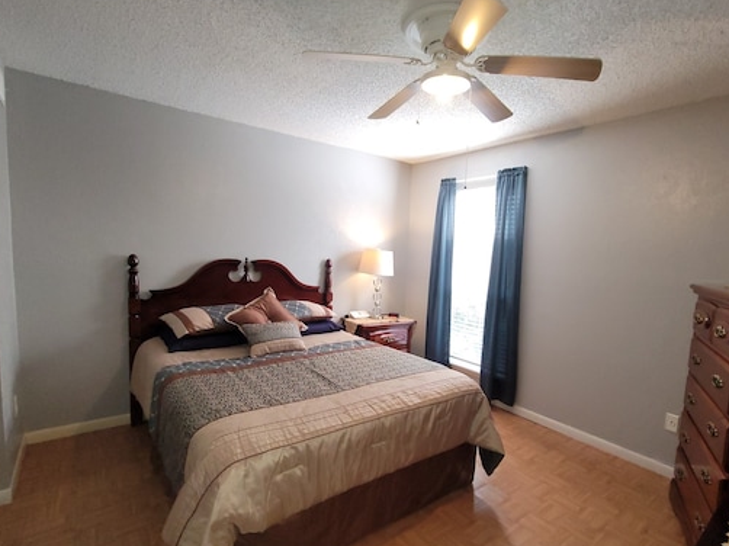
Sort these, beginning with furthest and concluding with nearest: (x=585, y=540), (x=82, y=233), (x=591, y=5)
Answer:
1. (x=82, y=233)
2. (x=585, y=540)
3. (x=591, y=5)

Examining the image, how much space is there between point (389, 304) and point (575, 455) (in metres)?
2.47

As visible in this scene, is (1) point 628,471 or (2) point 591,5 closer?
(2) point 591,5

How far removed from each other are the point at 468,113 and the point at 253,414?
2.46 m

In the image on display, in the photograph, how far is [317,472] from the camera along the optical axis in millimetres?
1632

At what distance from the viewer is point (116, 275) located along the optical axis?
3017mm

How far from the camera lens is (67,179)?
282 cm

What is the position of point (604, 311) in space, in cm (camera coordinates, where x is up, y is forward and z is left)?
(-29, 270, -182)

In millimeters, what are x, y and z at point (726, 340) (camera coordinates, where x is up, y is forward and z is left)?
(-281, 1441, -1506)

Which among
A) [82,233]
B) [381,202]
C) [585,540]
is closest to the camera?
[585,540]

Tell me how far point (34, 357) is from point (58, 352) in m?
0.13

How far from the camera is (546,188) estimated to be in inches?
122

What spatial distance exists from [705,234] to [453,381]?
1824mm

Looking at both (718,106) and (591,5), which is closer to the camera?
(591,5)

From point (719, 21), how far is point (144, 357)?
12.1 ft

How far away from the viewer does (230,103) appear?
2.96 meters

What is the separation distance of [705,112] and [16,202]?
4.42 meters

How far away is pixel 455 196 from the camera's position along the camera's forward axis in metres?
3.94

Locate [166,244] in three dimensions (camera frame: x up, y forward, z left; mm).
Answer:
(216, 3173, 1553)

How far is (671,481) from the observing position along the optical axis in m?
2.12

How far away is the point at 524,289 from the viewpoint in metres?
3.24

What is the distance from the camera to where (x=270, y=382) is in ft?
7.18

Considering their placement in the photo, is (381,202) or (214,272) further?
(381,202)
